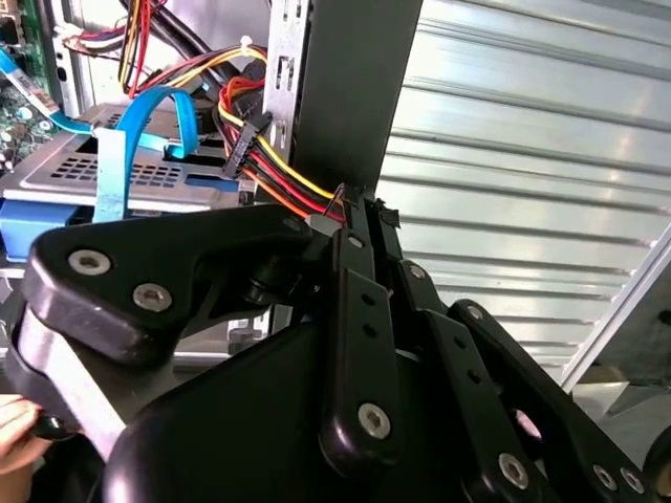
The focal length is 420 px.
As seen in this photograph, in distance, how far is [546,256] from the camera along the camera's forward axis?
17.37 inches

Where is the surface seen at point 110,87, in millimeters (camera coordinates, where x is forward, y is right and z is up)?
(289, -157, 114)

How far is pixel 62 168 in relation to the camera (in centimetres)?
20.6

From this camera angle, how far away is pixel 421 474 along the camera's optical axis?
68 mm

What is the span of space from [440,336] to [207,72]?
20.4cm

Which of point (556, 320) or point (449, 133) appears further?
point (556, 320)

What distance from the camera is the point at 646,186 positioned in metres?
0.406

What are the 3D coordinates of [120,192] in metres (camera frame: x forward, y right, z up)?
(0.127, -0.066, 0.018)

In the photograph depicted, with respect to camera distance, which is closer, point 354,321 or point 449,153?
point 354,321

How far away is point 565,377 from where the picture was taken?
574 mm

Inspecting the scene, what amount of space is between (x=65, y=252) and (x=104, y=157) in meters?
0.066

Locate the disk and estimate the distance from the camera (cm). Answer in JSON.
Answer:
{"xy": [33, 224], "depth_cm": 17.8}

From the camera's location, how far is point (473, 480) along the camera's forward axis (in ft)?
0.217

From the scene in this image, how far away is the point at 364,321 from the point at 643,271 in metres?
0.517

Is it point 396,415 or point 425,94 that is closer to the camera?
point 396,415

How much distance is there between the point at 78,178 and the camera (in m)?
0.198

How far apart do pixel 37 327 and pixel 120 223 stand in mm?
23

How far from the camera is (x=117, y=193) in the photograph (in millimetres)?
127
